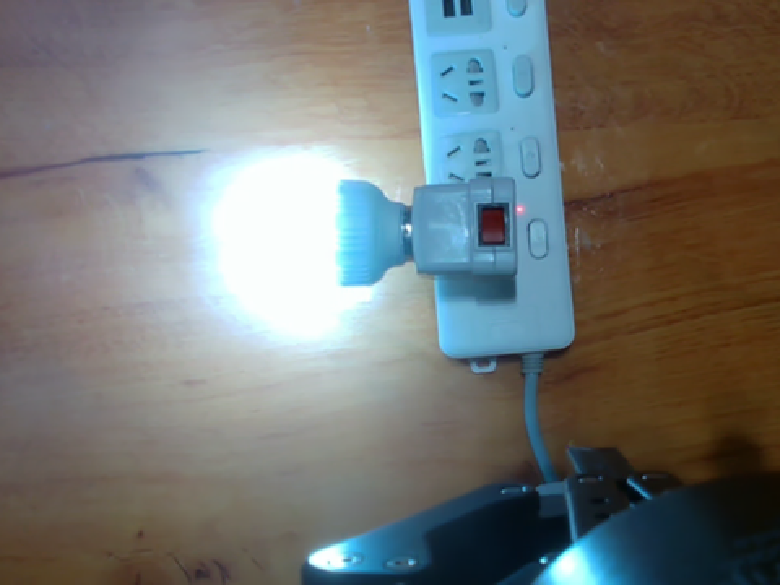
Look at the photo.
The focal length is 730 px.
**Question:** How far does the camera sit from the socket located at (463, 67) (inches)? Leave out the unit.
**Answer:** 14.9

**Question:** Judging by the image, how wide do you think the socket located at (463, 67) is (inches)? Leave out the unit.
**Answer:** 1.3

